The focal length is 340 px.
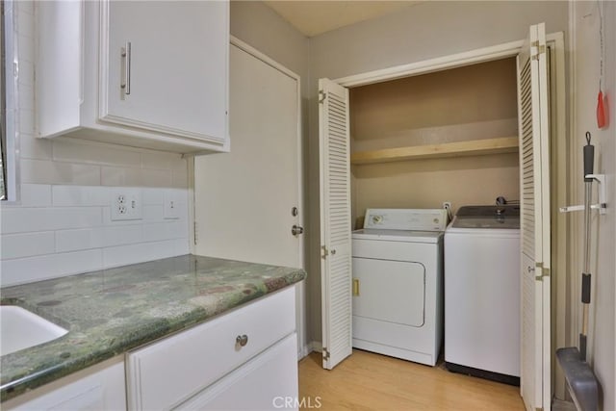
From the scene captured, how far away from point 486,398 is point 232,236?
68.7 inches

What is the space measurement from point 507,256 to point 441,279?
0.50 metres

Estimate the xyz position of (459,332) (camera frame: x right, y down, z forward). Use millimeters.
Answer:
(995, 834, 2201)

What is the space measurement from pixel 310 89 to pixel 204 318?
84.8 inches

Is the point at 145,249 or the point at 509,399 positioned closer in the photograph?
the point at 145,249

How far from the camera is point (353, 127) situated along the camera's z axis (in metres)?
3.15

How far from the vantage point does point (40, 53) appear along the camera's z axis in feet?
3.64

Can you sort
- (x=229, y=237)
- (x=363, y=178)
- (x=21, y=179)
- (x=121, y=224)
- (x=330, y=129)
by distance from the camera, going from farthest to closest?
(x=363, y=178) → (x=330, y=129) → (x=229, y=237) → (x=121, y=224) → (x=21, y=179)

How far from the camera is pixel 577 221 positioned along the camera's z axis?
1701 millimetres

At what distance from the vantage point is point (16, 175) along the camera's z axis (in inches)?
41.9

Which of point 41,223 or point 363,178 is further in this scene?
point 363,178

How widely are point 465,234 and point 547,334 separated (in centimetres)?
74

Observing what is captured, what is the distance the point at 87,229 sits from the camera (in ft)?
3.96

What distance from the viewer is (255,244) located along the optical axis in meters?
2.02

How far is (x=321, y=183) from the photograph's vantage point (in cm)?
223

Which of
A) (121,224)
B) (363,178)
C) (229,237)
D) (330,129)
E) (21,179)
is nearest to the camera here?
(21,179)

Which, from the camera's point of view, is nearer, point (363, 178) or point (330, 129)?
point (330, 129)

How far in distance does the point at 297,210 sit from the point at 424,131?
1.32 m

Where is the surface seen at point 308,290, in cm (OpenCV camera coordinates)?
(0, 66, 260)

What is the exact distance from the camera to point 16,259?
1.04 m

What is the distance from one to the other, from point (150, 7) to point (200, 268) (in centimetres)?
91

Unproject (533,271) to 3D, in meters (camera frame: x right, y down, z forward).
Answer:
(1.10, 0.32, 1.63)

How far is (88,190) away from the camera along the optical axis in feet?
3.99
